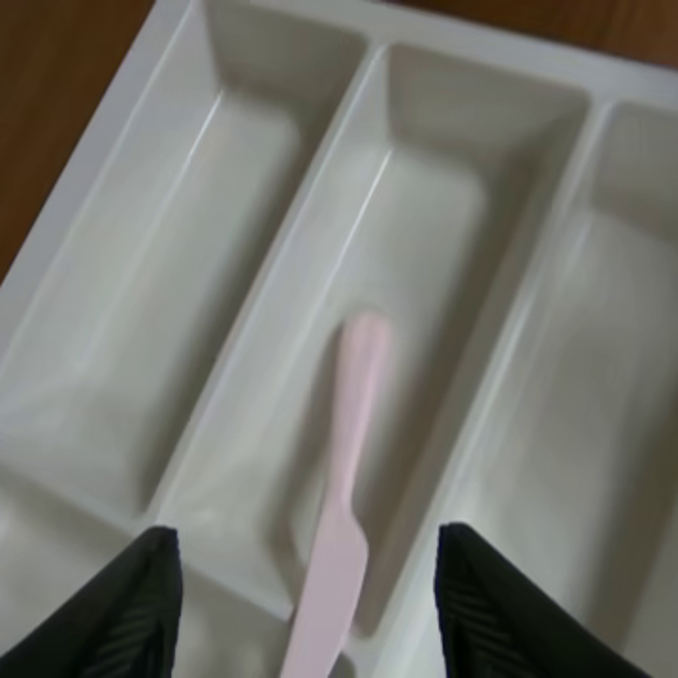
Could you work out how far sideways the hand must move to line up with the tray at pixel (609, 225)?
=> right: 13.9 cm
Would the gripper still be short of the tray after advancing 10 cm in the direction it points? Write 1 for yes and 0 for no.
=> 1
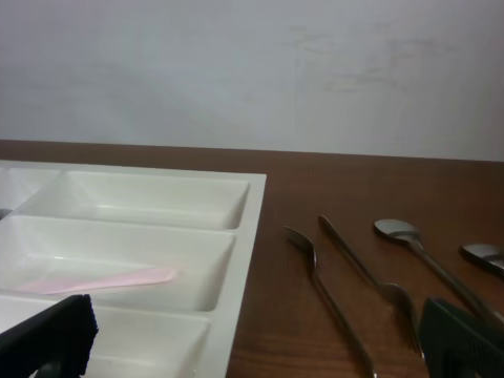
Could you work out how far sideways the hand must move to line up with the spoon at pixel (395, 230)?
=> right: 16.7 cm
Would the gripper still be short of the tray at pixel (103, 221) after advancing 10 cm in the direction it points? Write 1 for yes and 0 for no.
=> 1
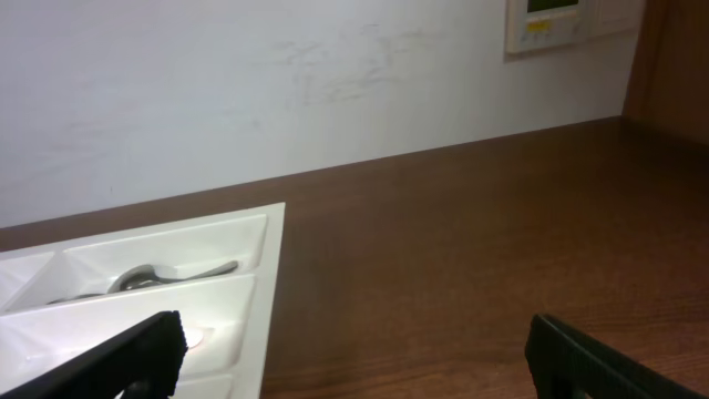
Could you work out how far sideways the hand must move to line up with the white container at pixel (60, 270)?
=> left: 32.8 cm
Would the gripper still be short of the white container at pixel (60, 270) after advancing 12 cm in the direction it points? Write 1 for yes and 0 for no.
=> 1
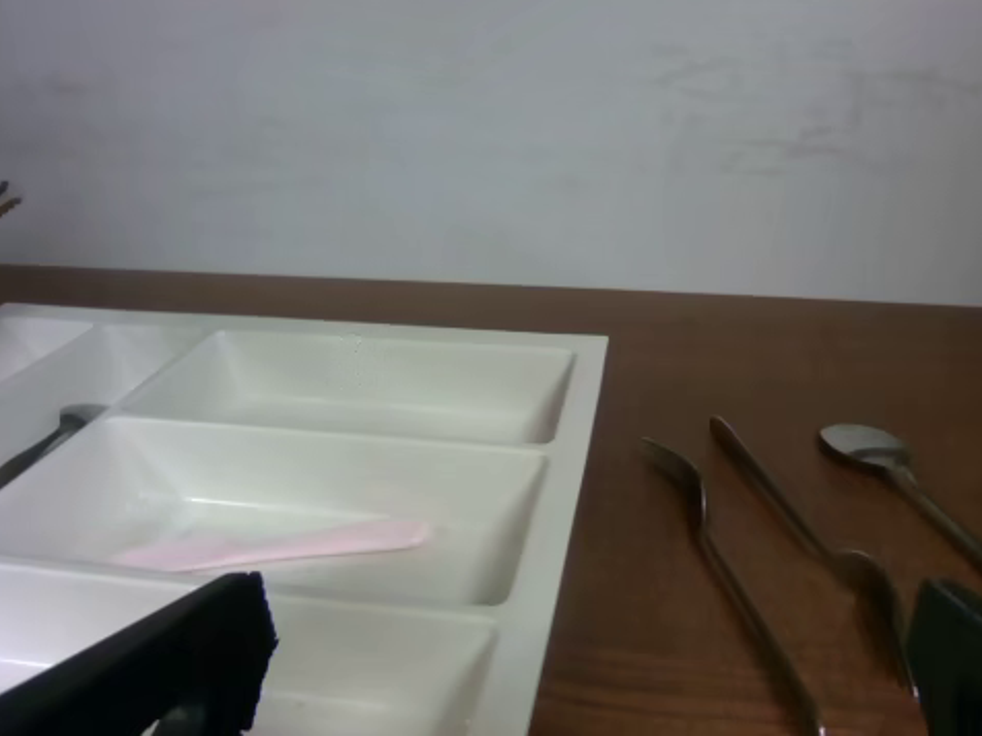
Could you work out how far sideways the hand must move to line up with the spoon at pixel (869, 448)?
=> right: 17.1 cm
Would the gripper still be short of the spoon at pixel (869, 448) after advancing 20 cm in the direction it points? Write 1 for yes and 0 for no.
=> 1
